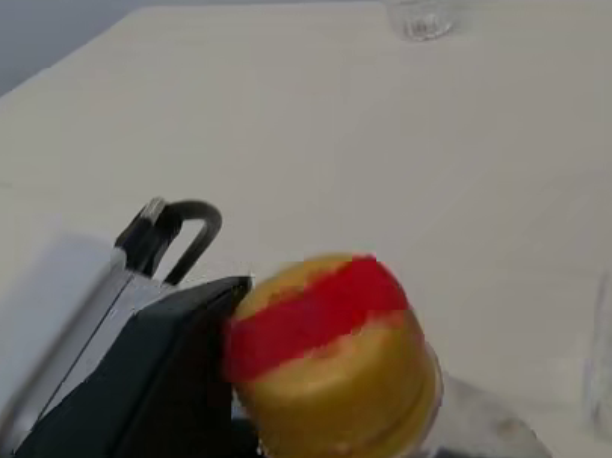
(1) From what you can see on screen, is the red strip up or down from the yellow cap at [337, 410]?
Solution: up
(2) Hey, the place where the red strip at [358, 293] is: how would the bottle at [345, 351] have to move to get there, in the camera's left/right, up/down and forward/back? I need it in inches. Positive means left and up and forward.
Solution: (-0.1, +0.2, +0.3)
